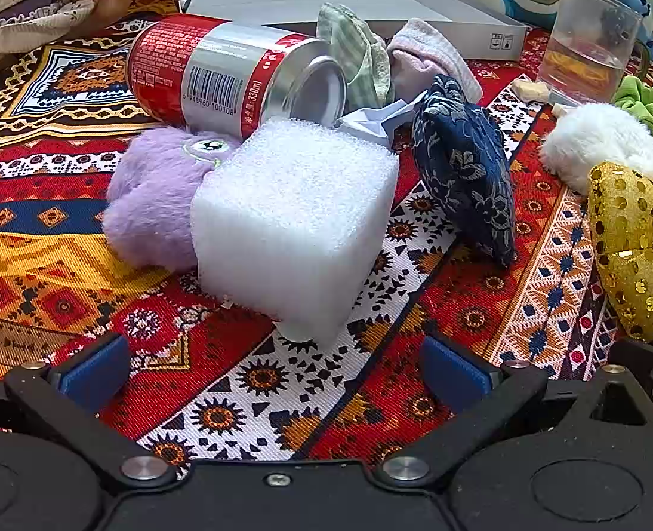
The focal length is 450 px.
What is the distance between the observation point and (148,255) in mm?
163

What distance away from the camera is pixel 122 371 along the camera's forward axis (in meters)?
0.129

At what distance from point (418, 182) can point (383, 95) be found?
0.052m

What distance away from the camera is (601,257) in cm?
17.1

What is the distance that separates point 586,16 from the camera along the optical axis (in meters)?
0.252

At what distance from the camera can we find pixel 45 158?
0.215m

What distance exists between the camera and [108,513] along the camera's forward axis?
49mm

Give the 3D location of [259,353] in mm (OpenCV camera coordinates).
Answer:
(-23, 31, 153)

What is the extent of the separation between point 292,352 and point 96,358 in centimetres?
6.8

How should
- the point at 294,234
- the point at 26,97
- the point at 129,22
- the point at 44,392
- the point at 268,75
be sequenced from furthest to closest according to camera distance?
the point at 129,22 > the point at 26,97 > the point at 268,75 > the point at 294,234 > the point at 44,392

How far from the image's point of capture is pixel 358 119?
181mm

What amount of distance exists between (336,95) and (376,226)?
8.3 cm

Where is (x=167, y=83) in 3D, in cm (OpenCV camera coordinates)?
(-7.6, -8.8, 19.4)

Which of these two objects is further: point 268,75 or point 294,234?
point 268,75

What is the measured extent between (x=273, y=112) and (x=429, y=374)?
119mm

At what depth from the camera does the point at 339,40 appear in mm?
214

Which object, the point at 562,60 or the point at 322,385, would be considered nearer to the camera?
the point at 322,385

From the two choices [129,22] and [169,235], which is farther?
[129,22]

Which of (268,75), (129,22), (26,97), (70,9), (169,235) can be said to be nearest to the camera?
(169,235)

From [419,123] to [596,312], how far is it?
0.117 meters

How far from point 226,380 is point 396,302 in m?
0.071

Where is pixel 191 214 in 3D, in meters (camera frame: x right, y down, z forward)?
(-0.044, -0.017, 0.140)

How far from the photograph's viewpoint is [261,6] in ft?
1.388
